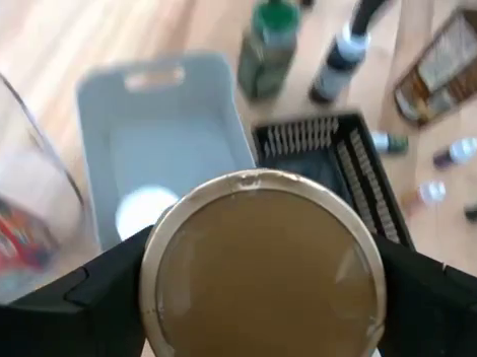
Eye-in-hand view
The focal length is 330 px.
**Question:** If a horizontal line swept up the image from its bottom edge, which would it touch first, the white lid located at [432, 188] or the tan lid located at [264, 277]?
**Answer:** the tan lid

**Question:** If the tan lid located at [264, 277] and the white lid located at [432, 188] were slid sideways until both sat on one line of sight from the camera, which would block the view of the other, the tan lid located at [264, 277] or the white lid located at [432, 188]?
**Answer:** the tan lid

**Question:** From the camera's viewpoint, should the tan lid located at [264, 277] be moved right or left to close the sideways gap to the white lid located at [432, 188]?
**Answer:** right

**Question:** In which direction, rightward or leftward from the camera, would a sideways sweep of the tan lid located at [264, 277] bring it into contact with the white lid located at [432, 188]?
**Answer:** rightward

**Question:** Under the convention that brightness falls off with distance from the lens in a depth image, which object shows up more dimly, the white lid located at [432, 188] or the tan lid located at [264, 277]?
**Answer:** the white lid

